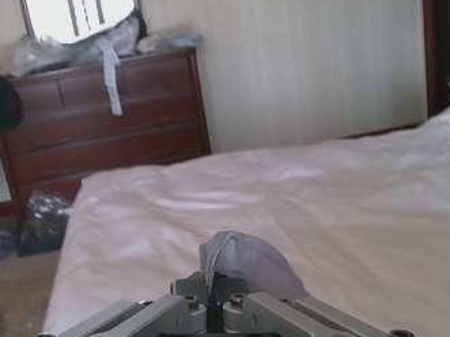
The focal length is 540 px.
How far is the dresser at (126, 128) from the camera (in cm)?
301.3
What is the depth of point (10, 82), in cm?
288.8
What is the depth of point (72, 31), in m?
3.268
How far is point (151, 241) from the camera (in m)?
1.055
